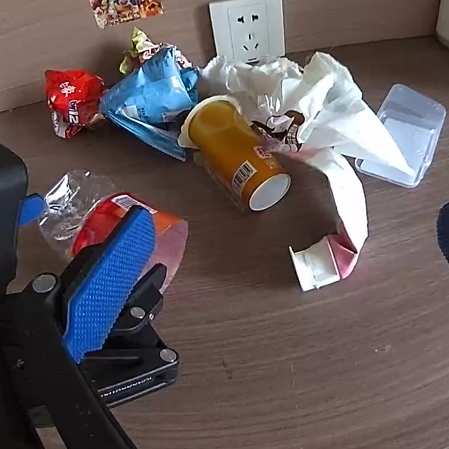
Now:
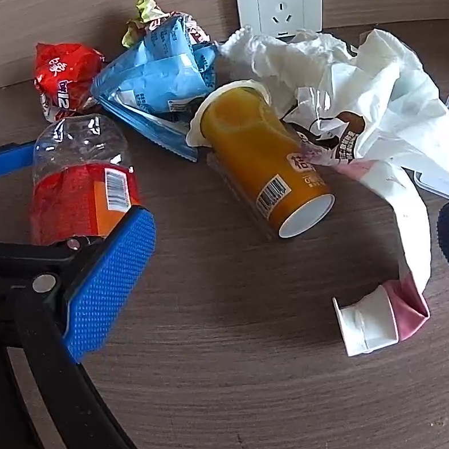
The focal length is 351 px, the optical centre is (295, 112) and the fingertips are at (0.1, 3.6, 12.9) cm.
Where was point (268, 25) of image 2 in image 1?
[239, 52]
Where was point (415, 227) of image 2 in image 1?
[350, 196]
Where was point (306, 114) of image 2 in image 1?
[263, 114]
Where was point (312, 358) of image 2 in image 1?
[277, 296]
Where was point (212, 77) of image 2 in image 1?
[196, 94]
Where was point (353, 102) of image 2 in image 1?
[296, 103]
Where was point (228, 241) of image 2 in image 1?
[212, 217]
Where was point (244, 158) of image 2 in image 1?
[222, 152]
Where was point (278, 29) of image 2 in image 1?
[248, 55]
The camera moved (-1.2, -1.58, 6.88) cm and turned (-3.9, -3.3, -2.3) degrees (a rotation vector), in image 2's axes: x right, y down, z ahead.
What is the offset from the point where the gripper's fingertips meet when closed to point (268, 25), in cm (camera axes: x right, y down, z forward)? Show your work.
Match in image 1: (239, 52)
Lens distortion: small
With the camera's turn undone = (239, 52) rotated by (3.9, 3.3, 2.3) degrees = (262, 26)
Shift in x = 262 - 268 = -6 px, too small to triangulate
Estimated depth ≈ 34.6 cm
Right of the camera ≈ -2.8 cm
Down from the camera ≈ -8.7 cm
Offset = (right, down, depth) - fingertips = (-2.8, -8.7, 34.6) - (0.1, 3.6, 12.9) = (-2.9, -12.3, 21.7) cm
Would closing now pinch that exact spot? no
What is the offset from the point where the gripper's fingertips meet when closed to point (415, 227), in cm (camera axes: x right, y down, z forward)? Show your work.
Match in image 1: (350, 196)
Lens distortion: too large to triangulate
Estimated depth ≈ 15.2 cm
Right of the camera ≈ 5.7 cm
Down from the camera ≈ 5.4 cm
Offset = (right, down, depth) - fingertips = (5.7, 5.4, 15.2) - (0.1, 3.6, 12.9) = (5.6, 1.8, 2.3) cm
Would closing now pinch that exact spot? no
